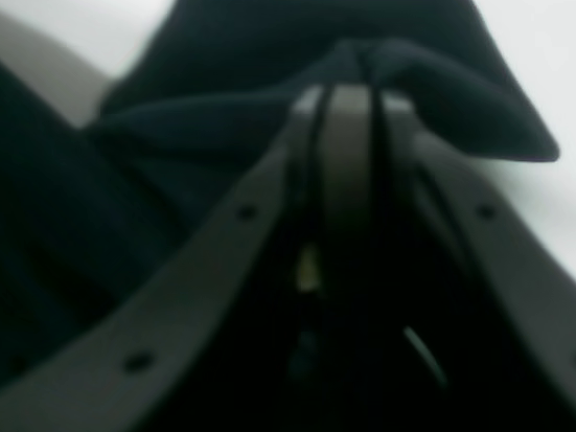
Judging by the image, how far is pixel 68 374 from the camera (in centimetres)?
6.1

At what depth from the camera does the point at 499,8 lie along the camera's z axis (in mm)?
202

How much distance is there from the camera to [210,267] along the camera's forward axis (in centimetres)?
7.7

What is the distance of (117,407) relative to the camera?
5.6cm

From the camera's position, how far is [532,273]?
0.223 ft

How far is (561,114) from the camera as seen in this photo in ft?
0.641

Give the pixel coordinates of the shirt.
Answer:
(326,52)

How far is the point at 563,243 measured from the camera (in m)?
0.197

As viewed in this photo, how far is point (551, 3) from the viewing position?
194 millimetres
